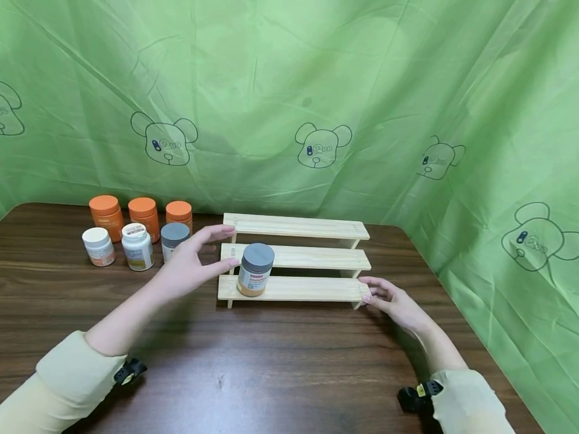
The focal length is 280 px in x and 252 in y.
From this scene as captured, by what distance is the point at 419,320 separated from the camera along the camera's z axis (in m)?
0.493

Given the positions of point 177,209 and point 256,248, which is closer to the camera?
point 256,248

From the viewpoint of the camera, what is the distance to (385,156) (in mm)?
671

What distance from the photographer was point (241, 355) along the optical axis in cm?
46.2

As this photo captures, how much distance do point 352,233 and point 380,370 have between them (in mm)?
272

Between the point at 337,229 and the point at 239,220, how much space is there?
0.202 m

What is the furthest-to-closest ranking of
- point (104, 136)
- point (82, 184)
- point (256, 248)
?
point (82, 184) > point (104, 136) > point (256, 248)

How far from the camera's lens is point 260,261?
442 millimetres

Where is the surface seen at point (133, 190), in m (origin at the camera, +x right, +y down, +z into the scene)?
(-0.352, -0.067, 0.607)

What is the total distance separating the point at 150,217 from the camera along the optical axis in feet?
1.819

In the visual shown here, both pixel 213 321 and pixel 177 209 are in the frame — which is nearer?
pixel 213 321

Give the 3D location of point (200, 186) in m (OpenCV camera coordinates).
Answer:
(-0.200, -0.076, 0.613)

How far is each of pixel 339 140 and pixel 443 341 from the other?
1.442ft

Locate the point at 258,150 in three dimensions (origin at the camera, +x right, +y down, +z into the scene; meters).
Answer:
(-0.063, -0.150, 0.568)

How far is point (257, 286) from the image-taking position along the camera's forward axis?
0.478 meters

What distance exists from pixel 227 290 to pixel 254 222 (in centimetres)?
15.3

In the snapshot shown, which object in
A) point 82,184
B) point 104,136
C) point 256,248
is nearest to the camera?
point 256,248

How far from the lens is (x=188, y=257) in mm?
361

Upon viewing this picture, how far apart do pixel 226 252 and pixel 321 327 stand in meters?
0.237

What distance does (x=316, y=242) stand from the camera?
647 millimetres

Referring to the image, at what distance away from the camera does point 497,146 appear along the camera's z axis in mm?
554

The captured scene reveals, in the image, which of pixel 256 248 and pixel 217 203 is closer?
pixel 256 248

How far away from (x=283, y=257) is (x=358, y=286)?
0.170 metres
